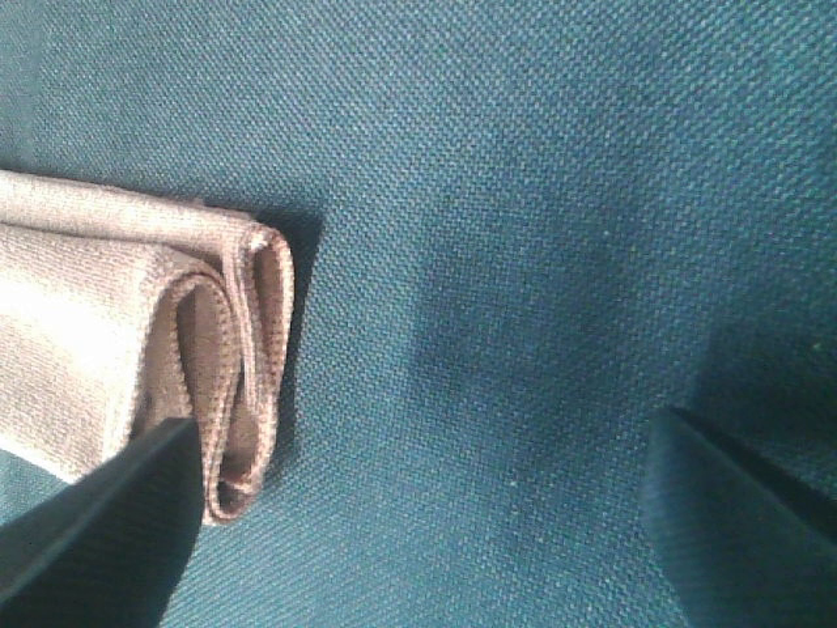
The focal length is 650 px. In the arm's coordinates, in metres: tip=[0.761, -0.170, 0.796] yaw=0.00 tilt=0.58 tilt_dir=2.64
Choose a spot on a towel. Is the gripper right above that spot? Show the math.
Towel: pixel (147, 306)
Spot straight below the gripper: (490, 415)
Error right in the picture ≈ -0.069 m
Error up in the picture ≈ 0.025 m
Picture right, in the arm's axes = (cos(yaw), sin(yaw)) = (cos(0.00), sin(0.00)) = (1.000, 0.000)
Picture up, in the arm's axes = (-sin(yaw), cos(yaw)) = (0.000, 1.000)
Move = error right * picture right + error up * picture up = -0.069 * (1.000, 0.000) + 0.025 * (0.000, 1.000) = (-0.069, 0.025) m
Target = tip + move = (0.761, -0.170) + (-0.069, 0.025) = (0.692, -0.145) m
Distance to move = sqrt((-0.069)^2 + 0.025^2) = 0.073 m
Lined up (within 0.02 m)? 0.073 >= 0.02, so no
